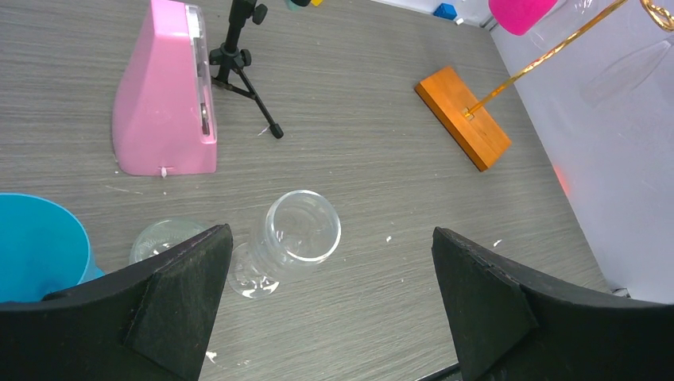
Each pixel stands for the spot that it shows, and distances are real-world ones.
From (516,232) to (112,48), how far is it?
714mm

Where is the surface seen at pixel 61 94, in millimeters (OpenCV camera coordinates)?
(-318, -112, 392)

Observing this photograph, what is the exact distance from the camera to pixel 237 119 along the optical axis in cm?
48.0

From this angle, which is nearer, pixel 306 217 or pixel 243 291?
pixel 306 217

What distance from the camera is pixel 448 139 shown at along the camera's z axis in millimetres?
666

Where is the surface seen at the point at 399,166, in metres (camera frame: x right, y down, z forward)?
(0.105, -0.043, 0.580)

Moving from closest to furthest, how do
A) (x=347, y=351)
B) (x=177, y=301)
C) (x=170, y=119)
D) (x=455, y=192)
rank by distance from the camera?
(x=177, y=301) → (x=170, y=119) → (x=347, y=351) → (x=455, y=192)

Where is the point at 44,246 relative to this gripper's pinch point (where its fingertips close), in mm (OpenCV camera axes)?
(-213, 22, 102)

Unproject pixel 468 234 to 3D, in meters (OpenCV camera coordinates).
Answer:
(0.227, 0.074, 0.591)

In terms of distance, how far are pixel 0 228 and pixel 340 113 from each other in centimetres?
43.9

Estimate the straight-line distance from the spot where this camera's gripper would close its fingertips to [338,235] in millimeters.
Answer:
126

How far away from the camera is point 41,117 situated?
1.230 ft

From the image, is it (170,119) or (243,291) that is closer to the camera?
(170,119)

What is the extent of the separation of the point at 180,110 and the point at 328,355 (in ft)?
1.049

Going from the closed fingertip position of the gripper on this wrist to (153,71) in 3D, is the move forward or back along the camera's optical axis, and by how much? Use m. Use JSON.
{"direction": "forward", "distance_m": 0.129}

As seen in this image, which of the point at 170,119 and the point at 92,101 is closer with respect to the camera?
the point at 170,119

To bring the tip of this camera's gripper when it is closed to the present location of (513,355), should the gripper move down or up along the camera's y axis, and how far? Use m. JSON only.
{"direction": "down", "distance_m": 0.021}

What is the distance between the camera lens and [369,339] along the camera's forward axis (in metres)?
0.442

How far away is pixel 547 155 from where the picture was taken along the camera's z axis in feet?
2.649

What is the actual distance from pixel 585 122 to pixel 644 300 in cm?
39.0

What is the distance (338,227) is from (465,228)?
38.8 centimetres

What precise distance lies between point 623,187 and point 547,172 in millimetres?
141

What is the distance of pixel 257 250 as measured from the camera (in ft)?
0.921

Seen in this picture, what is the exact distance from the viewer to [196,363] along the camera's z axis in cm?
11.3

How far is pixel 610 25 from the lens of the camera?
2.312ft

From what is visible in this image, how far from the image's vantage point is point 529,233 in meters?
0.662

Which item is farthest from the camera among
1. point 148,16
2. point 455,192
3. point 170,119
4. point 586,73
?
point 586,73
